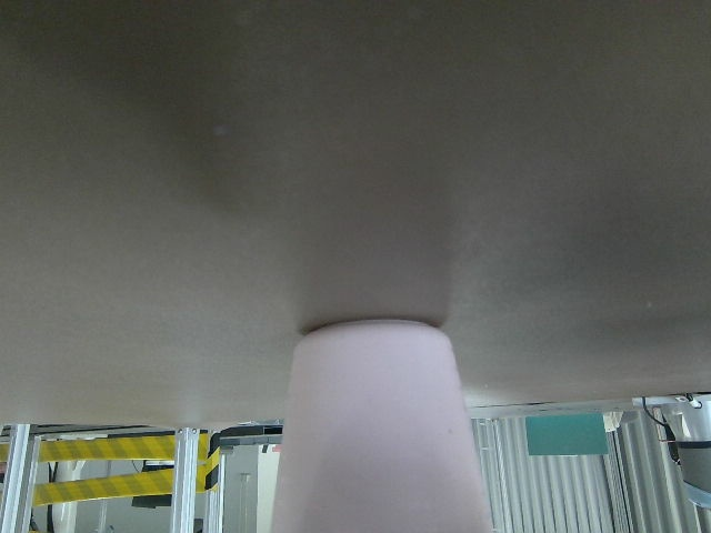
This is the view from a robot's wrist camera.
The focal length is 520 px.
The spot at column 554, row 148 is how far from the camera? About 7.2 cm.
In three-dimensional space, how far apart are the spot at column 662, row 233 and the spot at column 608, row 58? Looks like 6.4 cm.
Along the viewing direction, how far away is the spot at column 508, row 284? 13.8 cm from the camera.
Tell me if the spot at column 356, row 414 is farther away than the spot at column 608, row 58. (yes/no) yes
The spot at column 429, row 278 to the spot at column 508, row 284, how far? About 2.4 cm, straight-line.
